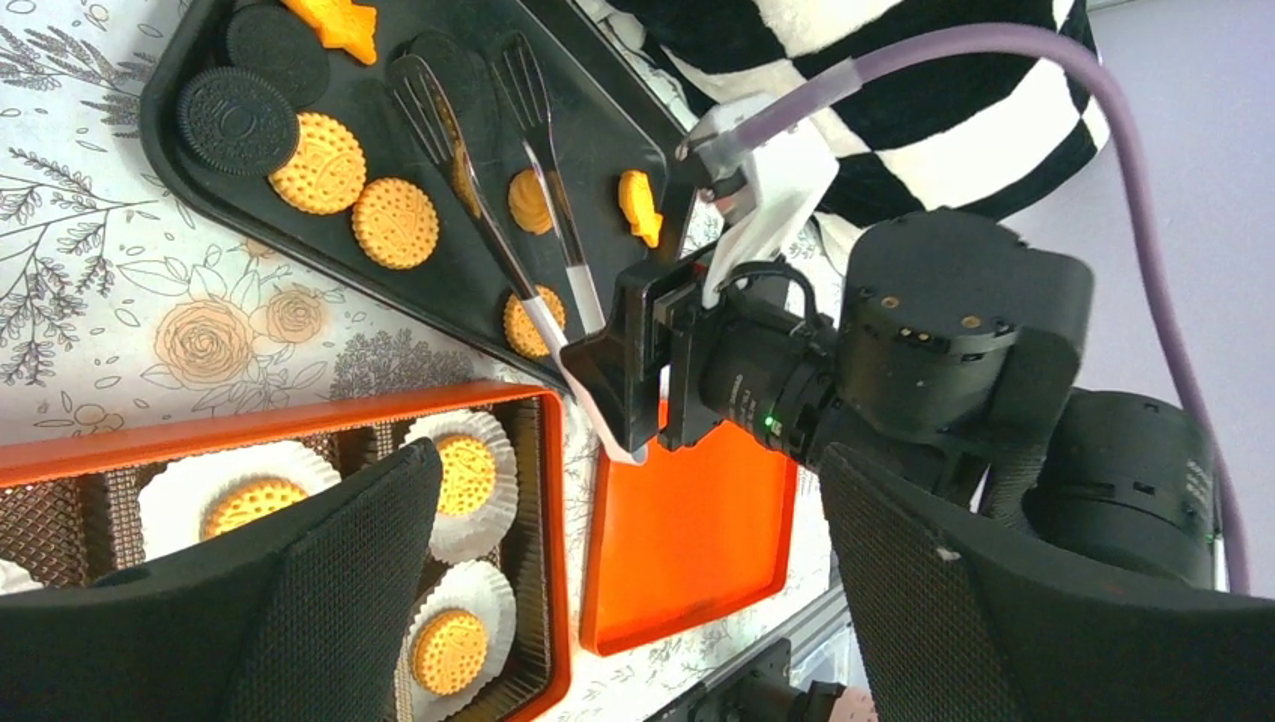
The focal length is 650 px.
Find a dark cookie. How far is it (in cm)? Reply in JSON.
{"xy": [236, 119], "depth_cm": 27.9}
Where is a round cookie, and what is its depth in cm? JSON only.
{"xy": [396, 217], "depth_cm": 34.8}
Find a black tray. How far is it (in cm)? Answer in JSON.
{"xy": [617, 131], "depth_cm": 49.6}
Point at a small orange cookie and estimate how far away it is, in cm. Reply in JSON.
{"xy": [448, 650], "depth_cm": 38.5}
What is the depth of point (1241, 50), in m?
0.652
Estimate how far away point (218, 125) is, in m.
0.275
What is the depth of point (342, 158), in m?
0.322
